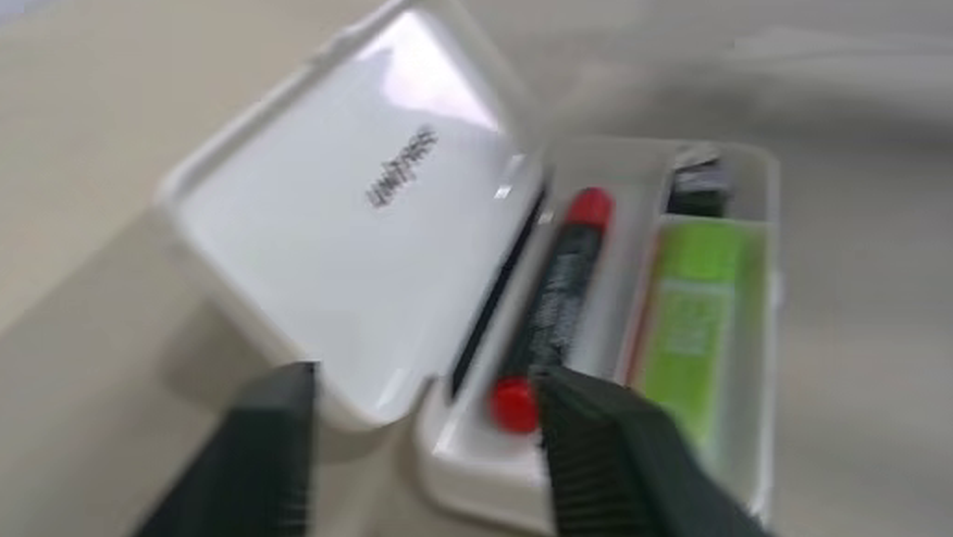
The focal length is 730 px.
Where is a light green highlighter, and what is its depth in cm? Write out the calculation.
Location: (681, 365)
Edge pixels: (644, 338), (728, 348)
Size in pixels = √((728 - 644)² + (348 - 338)²) = 85 px
Real size ≈ 2.5 cm
Depth = focal length × real size / size in pixels = 730 × 2.5 / 85 = 21.5 cm
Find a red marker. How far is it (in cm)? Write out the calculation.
Location: (546, 330)
Edge pixels: (531, 300), (577, 319)
Size in pixels = √((577 - 531)² + (319 - 300)²) = 50 px
Real size ≈ 1.6 cm
Depth = focal length × real size / size in pixels = 730 × 1.6 / 50 = 23.4 cm
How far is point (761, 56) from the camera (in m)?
0.381
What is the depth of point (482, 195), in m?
0.269
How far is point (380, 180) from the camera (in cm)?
23.2
